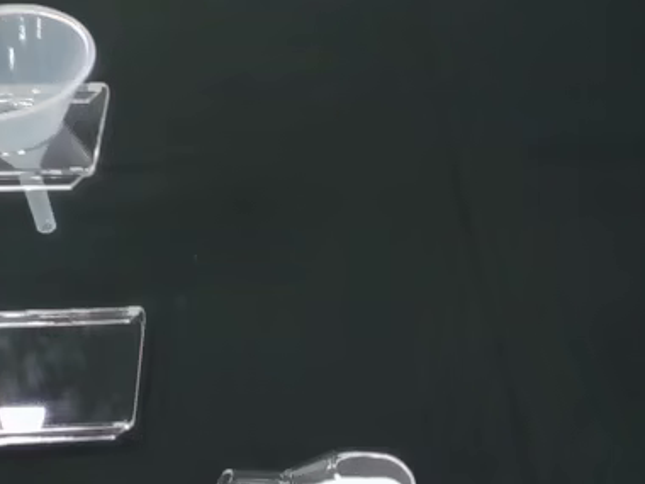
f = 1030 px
Give me the range from the camera to point column 321, row 320.
A. 131.4 centimeters
B. 17.2 centimeters
C. 33.9 centimeters
D. 66.7 centimeters
D
Estimate how far from the lens point column 398, row 17 is.
A. 95.7 centimeters
B. 61.8 centimeters
A
What's the camera depth reading for point column 562, row 68?
A. 27.9 centimeters
B. 89.5 centimeters
C. 49.9 centimeters
D. 160.3 centimeters
B
